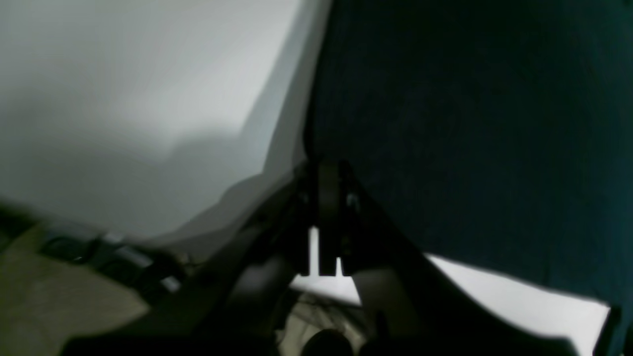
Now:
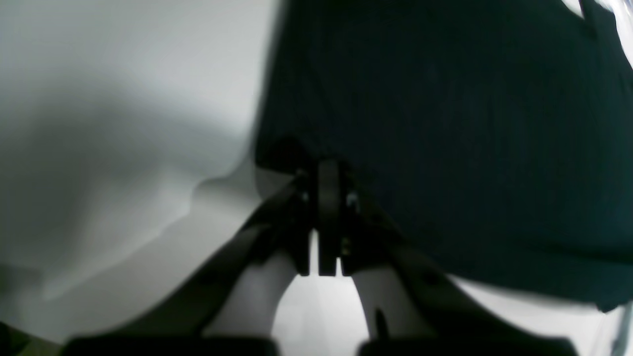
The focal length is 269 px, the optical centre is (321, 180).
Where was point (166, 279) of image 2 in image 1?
[167, 128]
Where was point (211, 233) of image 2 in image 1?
[241, 77]
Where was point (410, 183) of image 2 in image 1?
[503, 82]
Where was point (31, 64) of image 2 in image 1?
out of view
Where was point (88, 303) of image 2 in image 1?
[32, 136]
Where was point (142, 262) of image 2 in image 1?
[130, 93]
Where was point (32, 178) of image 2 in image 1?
out of view
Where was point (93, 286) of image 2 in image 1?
[43, 110]
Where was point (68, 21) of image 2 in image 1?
out of view
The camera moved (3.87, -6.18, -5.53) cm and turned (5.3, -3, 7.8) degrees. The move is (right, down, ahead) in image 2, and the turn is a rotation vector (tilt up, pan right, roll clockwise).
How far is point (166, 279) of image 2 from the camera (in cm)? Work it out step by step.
Same point in image 1: (167, 128)
Lens distortion: small
With the camera's turn undone = (167, 128) rotated by (-5.3, 3, -7.8) degrees = (183, 174)
Disparity in y = 174 - 279 = -105 px
Pixels from centre = 174 - 180 = -6 px
Depth = (focal length * move down - pixels from centre * move ahead) / disparity = (269 * (-6.18) - (-6) * (-5.53)) / (-105) = (-1662.42 - 33.18) / (-105) = -1695.6 / (-105) = 16.1 cm
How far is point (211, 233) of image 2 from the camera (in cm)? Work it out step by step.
Same point in image 1: (241, 77)
Lens distortion: small
With the camera's turn undone = (241, 77) rotated by (-5.3, 3, -7.8) degrees = (247, 116)
Disparity in y = 116 - 233 = -117 px
Pixels from centre = 116 - 180 = -64 px
Depth = (focal length * move down - pixels from centre * move ahead) / disparity = (269 * (-6.18) - (-64) * (-5.53)) / (-117) = (-1662.42 - 353.92) / (-117) = -2016.34 / (-117) = 17.2 cm
